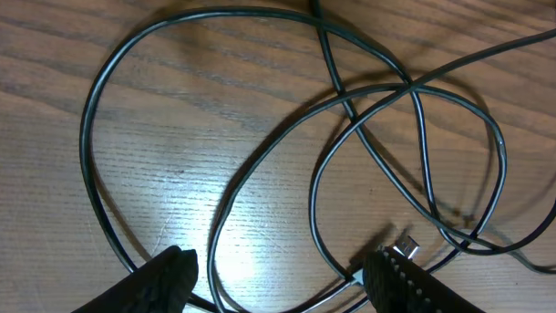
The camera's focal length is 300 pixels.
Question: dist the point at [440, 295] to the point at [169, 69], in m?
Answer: About 0.149 meters.

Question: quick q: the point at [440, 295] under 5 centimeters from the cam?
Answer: No.

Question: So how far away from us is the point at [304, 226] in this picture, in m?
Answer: Maybe 0.205 meters.

